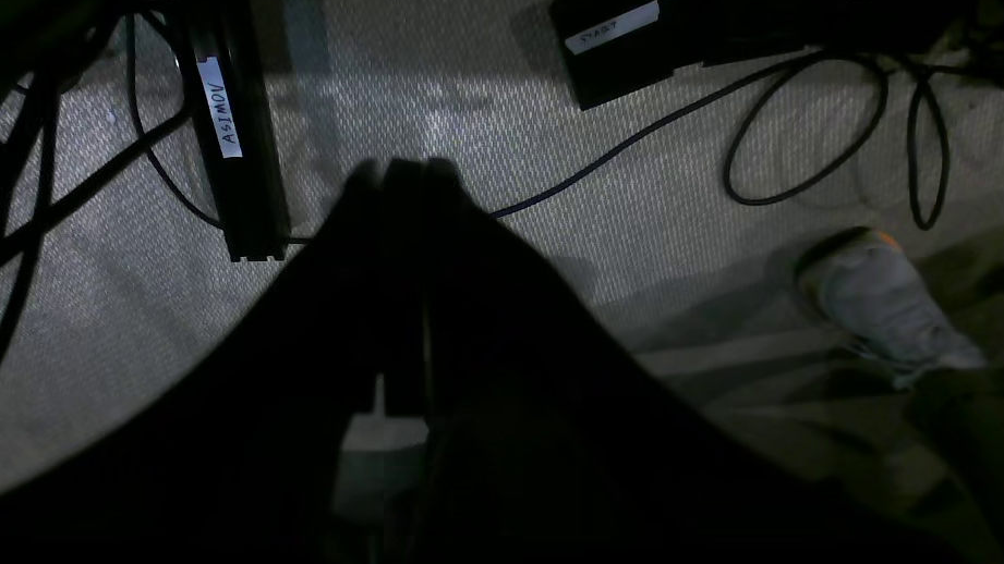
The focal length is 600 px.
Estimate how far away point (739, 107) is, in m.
0.605
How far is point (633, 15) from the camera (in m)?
0.532
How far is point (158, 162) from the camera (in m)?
0.542
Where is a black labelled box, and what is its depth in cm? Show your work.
Pixel: (229, 134)
Opposite edges: (195, 135), (271, 120)
Span in pixels = √((271 - 195)² + (135 - 120)²) = 77 px
Real span ≈ 6.3 cm
Distance = focal length · real span / span in pixels = 600 · 6.3 / 77 = 49.1 cm
